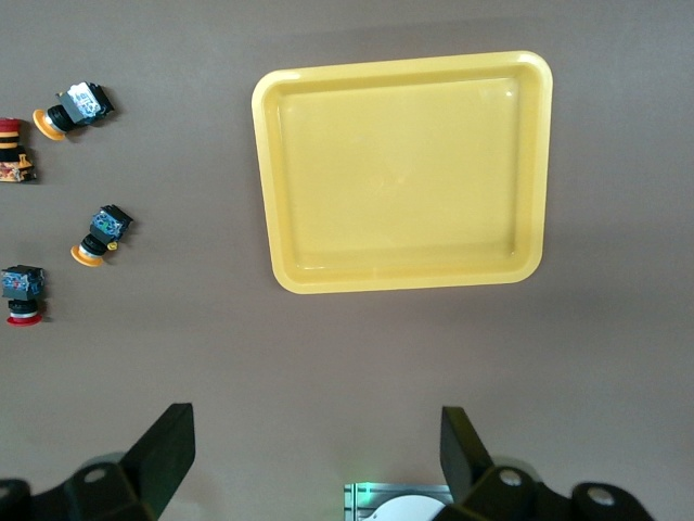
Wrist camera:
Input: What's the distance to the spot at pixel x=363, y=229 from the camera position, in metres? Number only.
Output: 0.540
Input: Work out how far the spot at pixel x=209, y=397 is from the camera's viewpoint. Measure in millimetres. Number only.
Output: 625
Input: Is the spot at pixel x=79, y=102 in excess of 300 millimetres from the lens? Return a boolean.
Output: true
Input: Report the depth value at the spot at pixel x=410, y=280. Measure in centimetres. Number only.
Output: 53.1
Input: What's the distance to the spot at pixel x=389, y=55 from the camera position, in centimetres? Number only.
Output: 47.9
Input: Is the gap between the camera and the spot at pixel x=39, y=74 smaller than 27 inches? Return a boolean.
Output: true
